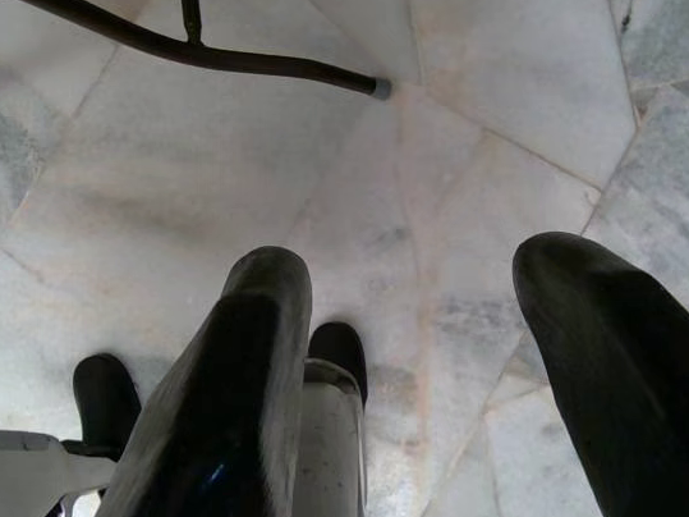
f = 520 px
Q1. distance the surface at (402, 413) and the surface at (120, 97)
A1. Estimated: 53.6 centimetres.

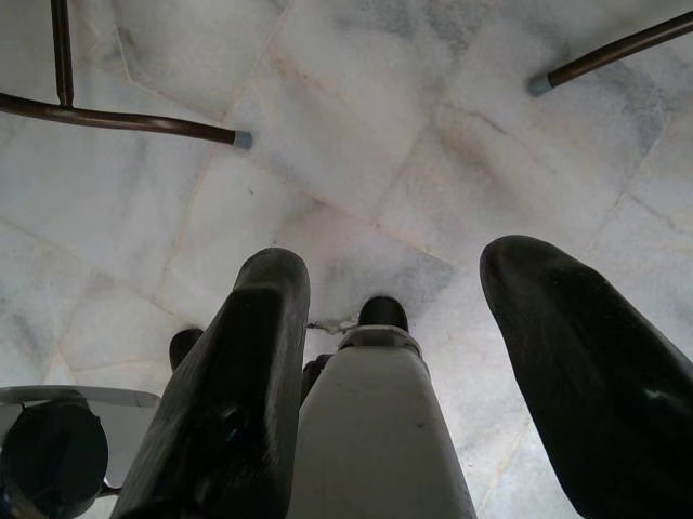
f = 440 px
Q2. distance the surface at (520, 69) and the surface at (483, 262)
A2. Estimated: 62.3 centimetres.

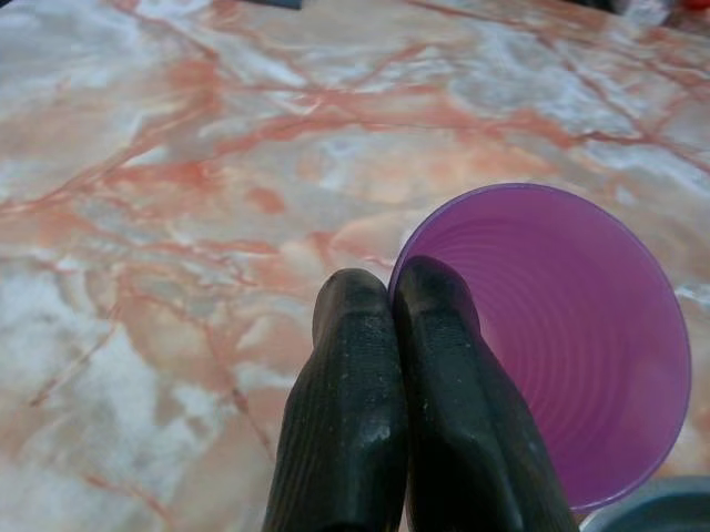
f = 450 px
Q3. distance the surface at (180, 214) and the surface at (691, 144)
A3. Estimated: 47.8 centimetres.

